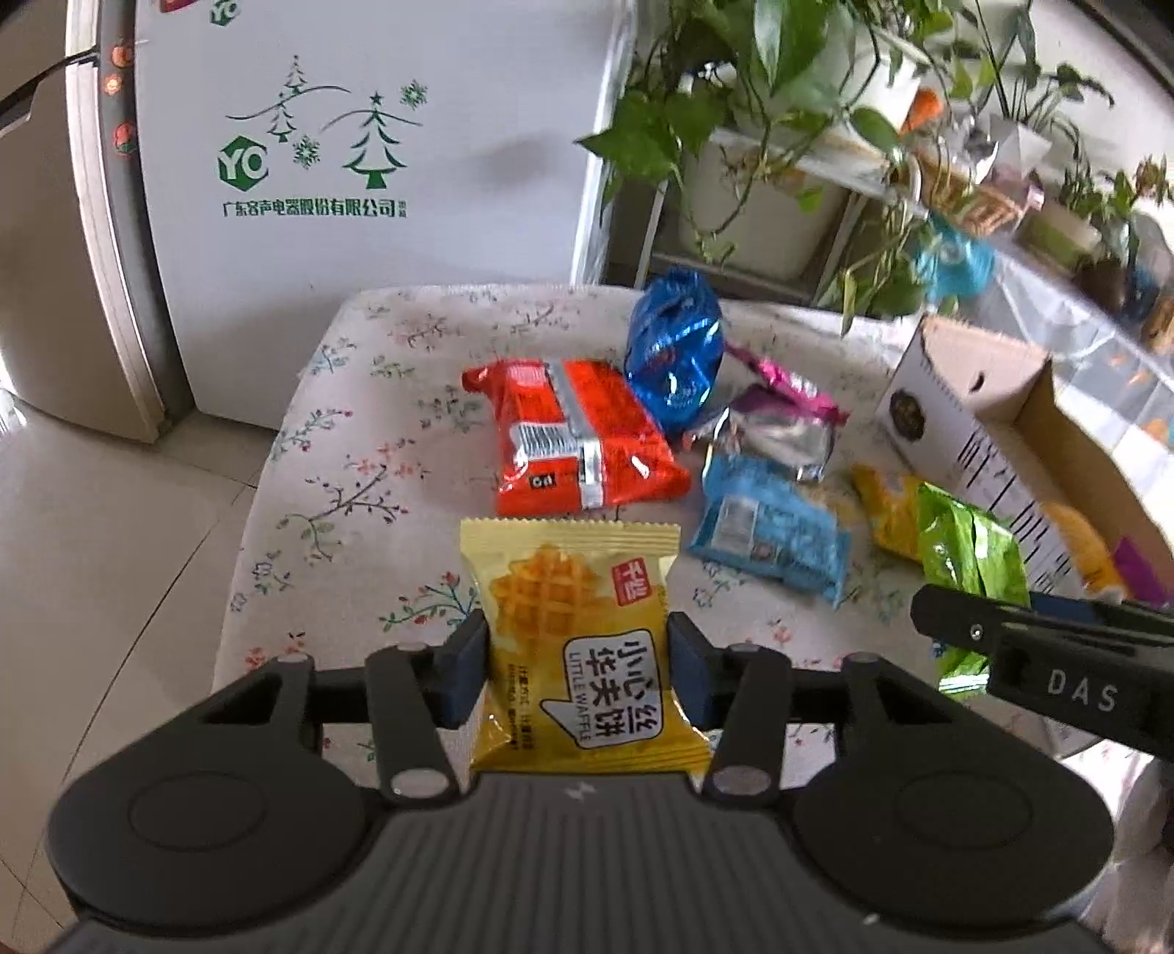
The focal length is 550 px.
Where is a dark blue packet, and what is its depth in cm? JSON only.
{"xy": [674, 329], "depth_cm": 27.3}
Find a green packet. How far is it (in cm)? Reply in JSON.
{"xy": [968, 551], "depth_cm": 16.2}
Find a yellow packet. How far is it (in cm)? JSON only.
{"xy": [580, 690], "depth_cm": 12.8}
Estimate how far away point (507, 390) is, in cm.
26.4
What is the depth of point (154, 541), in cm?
51.6
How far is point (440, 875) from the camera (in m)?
0.044
